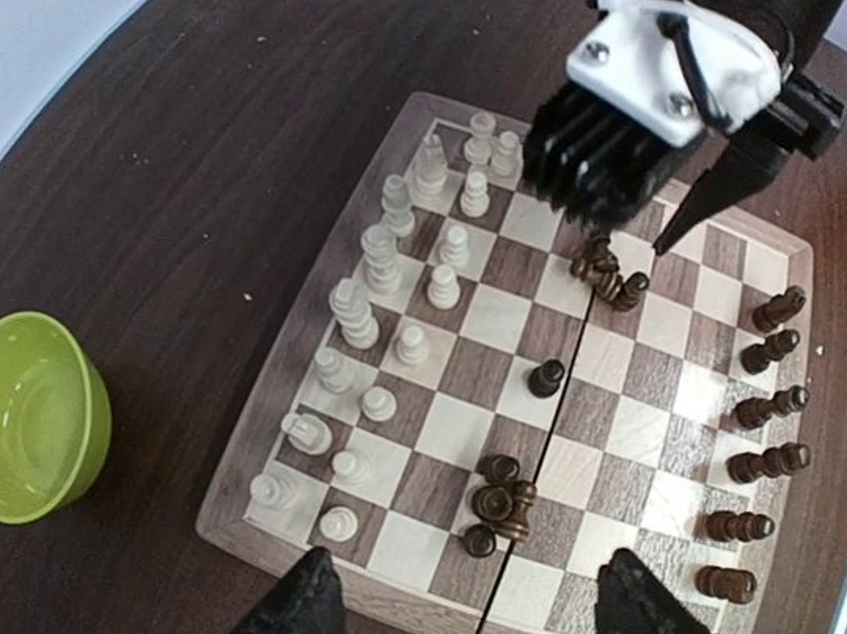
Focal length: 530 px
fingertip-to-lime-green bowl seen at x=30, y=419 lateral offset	261 mm left
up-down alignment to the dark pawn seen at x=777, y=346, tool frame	33 mm down
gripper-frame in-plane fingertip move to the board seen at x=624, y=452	76 mm right, then 83 mm down
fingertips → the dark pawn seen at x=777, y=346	219 mm
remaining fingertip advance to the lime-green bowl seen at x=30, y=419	121 mm
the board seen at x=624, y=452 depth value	247 mm
